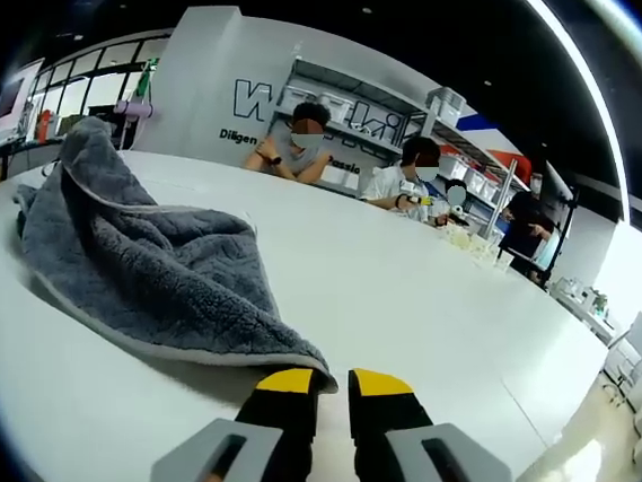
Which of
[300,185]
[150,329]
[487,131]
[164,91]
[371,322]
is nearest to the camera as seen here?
[150,329]

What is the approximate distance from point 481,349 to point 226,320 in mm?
292

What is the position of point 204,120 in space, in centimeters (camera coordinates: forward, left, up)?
(267.9, 160.5, 166.6)

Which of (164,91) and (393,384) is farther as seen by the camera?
(164,91)

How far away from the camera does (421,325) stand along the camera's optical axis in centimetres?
25.3

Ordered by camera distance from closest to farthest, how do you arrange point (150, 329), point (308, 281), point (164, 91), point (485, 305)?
point (150, 329), point (308, 281), point (485, 305), point (164, 91)

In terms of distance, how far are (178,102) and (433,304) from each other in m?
3.61

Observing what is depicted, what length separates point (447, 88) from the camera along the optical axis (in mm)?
2613

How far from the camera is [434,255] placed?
60.8 cm

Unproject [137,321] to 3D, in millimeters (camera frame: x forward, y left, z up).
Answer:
(125, 133, -54)

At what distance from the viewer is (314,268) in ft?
1.04

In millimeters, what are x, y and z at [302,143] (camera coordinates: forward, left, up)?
(1558, 131, 676)

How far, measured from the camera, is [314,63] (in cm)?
205.4

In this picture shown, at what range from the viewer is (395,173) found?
176.5 cm

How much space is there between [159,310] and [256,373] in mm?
80

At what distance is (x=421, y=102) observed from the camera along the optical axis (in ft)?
10.43

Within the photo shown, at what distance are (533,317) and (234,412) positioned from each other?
645 millimetres

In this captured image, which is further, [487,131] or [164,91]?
[487,131]

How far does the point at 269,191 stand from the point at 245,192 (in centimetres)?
11.8

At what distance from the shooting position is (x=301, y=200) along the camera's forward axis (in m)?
0.73

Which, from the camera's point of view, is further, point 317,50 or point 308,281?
point 317,50

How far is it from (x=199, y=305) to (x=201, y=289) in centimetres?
1.1

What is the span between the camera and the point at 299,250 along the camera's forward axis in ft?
1.18
